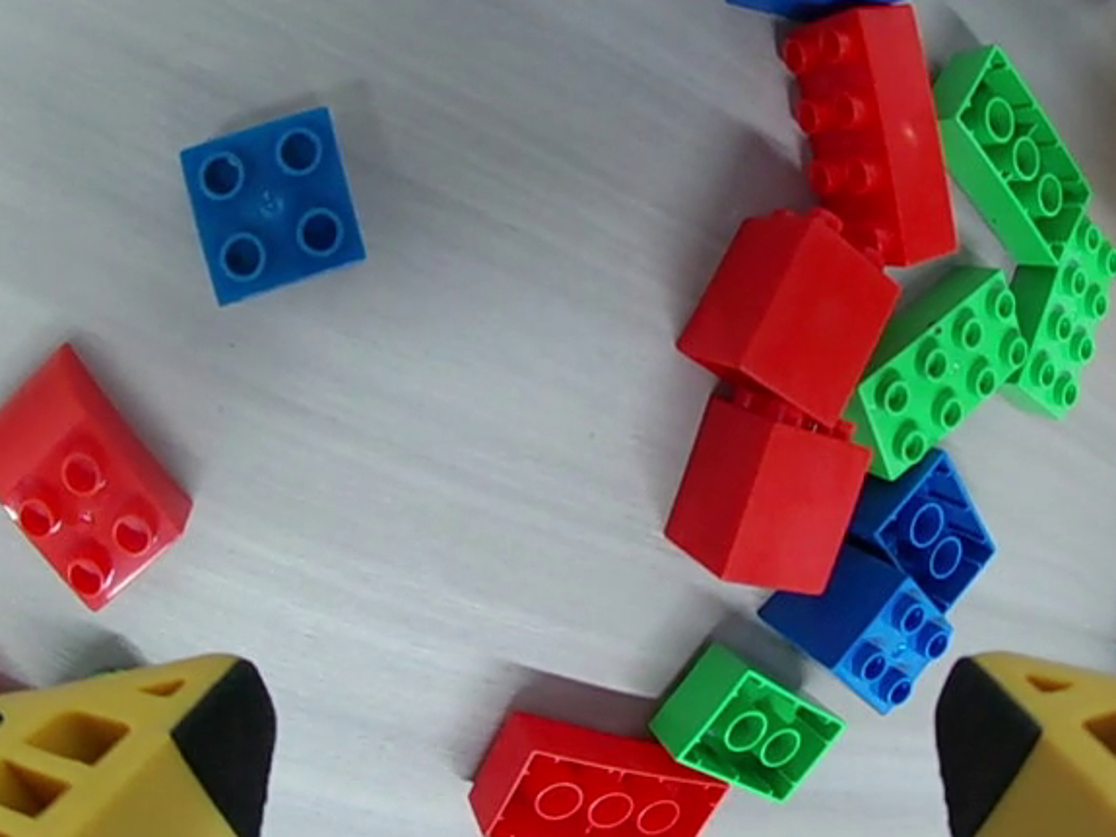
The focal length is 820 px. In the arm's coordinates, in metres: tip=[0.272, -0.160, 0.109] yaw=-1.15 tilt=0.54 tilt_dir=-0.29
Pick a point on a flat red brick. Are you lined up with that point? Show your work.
Flat red brick: at (598, 787)
Spot straight below the gripper: (419, 515)
Error right in the image: about 0.039 m
Error up in the image: about -0.074 m
Image right, in the arm's axes = (cos(yaw), sin(yaw)) = (cos(-1.15), sin(-1.15)) = (0.408, -0.913)
Image up, in the arm's axes = (-sin(yaw), cos(yaw)) = (0.913, 0.408)
Move = error right * image right + error up * image up = 0.039 * (0.408, -0.913) + (-0.074) * (0.913, 0.408) = (-0.052, -0.066) m
Target = tip + move = (0.272, -0.160) + (-0.052, -0.066) = (0.220, -0.226) m
Distance to move = sqrt((-0.052)^2 + (-0.066)^2) = 0.084 m
Lined up (within 0.02 m)? 0.084 >= 0.02, so no
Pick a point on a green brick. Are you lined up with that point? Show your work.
Green brick: at (744, 719)
Spot straight below the gripper: (419, 515)
Error right in the image: about 0.082 m
Error up in the image: about -0.064 m
Image right, in the arm's axes = (cos(yaw), sin(yaw)) = (cos(-1.15), sin(-1.15)) = (0.408, -0.913)
Image up, in the arm's axes = (-sin(yaw), cos(yaw)) = (0.913, 0.408)
Move = error right * image right + error up * image up = 0.082 * (0.408, -0.913) + (-0.064) * (0.913, 0.408) = (-0.025, -0.101) m
Target = tip + move = (0.272, -0.160) + (-0.025, -0.101) = (0.247, -0.261) m
Distance to move = sqrt((-0.025)^2 + (-0.101)^2) = 0.104 m
Lined up (within 0.02 m)? 0.104 >= 0.02, so no
